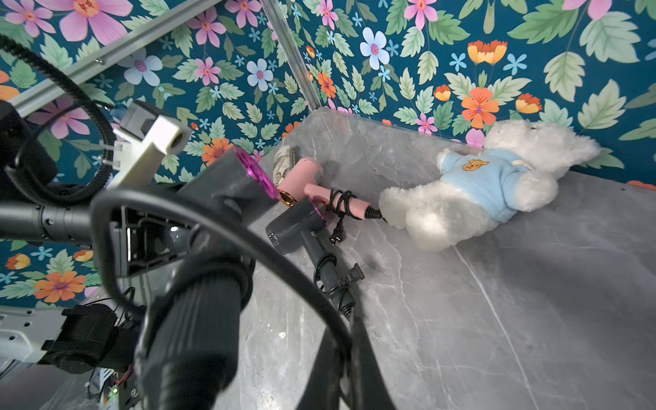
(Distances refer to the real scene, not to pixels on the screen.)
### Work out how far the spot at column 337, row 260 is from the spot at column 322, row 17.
0.571m

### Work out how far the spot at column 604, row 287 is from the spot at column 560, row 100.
0.258m

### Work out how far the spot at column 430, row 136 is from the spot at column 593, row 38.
0.298m

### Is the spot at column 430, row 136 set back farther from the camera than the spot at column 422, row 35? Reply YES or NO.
YES

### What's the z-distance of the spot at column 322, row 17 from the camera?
0.595m

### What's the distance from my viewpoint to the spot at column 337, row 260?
0.458m

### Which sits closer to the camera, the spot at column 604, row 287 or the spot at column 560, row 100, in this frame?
The spot at column 604, row 287

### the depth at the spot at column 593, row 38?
0.290m

